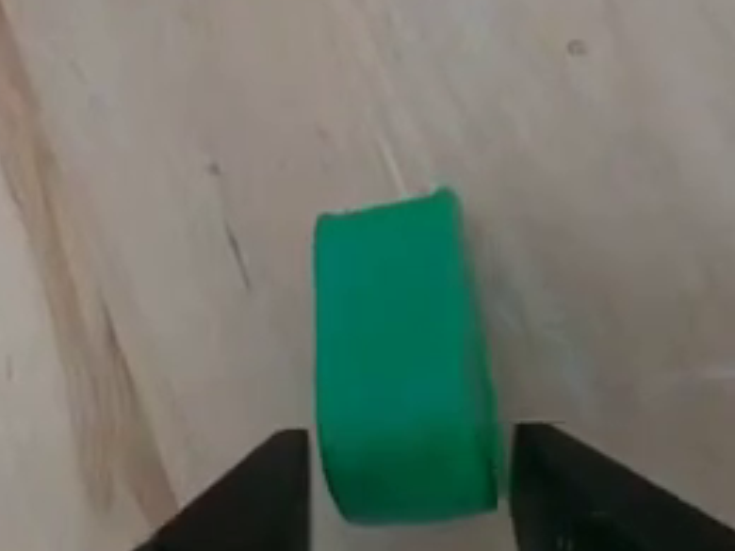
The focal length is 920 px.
Compute the norm of the vector from the small green block at pixel 405,365 to the spot at 18,244. Report lengths in millimeters. Roughly is fine.
about 71 millimeters
the depth at the spot at 292,125? Report lengths in millimeters. Roughly is fine.
about 128 millimeters
Say how far the spot at 292,125 is from the spot at 318,26. Report lengths in millimeters. Roughly is fine.
about 14 millimeters
Between the spot at 710,207 and the spot at 295,91, how far is it? Report lengths in millimeters. Roughly is fine.
about 56 millimeters
Looking at this photo, what's the depth of the spot at 710,207? Report lengths in millimeters. Roughly is fine.
about 112 millimeters
How far are the spot at 654,187 and the spot at 156,238 from each other? Report lengths in millimeters. Roughly is fine.
about 68 millimeters
Which is the more faraway one, the spot at 18,244 or the small green block at pixel 405,365?
the spot at 18,244
Checking: how far is the spot at 654,187 from my camera right now? Report lengths in millimeters. Roughly is fine.
about 114 millimeters
